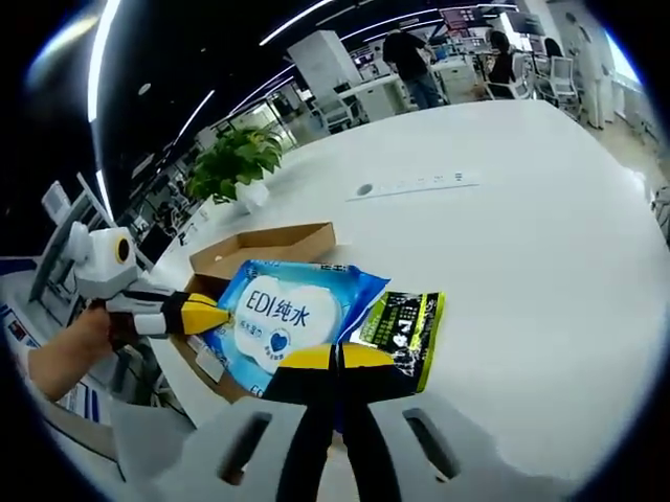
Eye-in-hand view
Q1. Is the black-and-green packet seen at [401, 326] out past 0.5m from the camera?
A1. No.

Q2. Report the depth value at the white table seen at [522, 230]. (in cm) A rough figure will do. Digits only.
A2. 23

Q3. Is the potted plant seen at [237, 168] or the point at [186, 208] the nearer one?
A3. potted plant seen at [237, 168]

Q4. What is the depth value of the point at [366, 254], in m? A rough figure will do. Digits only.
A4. 0.35

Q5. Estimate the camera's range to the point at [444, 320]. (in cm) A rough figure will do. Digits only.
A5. 22

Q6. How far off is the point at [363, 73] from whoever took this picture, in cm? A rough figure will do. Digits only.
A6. 405

